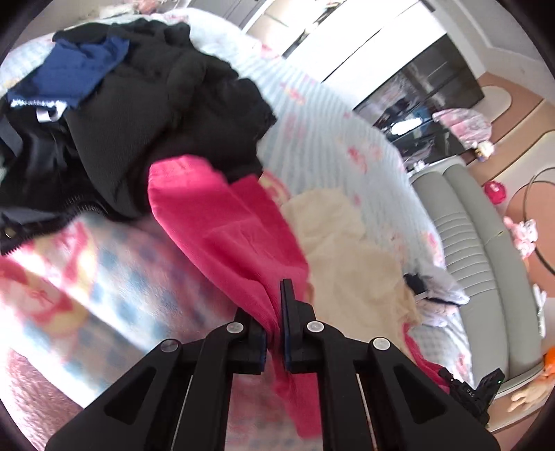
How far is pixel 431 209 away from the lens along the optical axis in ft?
3.312

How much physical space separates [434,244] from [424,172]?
0.744m

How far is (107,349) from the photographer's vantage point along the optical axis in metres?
0.101

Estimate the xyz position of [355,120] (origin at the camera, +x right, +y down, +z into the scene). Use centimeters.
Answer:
(41.5, -56.1, 91.6)

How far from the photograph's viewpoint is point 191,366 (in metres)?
0.062

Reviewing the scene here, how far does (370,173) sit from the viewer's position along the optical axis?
2.640 feet

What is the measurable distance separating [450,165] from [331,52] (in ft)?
4.383

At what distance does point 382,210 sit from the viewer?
0.696m

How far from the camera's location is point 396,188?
34.38 inches

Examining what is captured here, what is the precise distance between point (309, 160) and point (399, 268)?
0.337 m

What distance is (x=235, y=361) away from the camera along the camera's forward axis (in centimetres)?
6.4

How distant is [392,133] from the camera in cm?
166.8

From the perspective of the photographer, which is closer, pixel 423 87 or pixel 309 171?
pixel 309 171

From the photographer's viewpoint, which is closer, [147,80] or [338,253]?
[147,80]

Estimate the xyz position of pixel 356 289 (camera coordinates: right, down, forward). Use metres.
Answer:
(0.138, 0.095, 0.328)

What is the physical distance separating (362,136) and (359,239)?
77.6 centimetres

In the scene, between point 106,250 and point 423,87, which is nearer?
point 106,250

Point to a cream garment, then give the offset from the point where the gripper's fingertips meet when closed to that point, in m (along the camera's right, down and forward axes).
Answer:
[350,257], offset (0.134, 0.008, 0.219)

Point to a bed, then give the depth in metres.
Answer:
[114, 250], 0.132 metres

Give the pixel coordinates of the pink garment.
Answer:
(222,215)
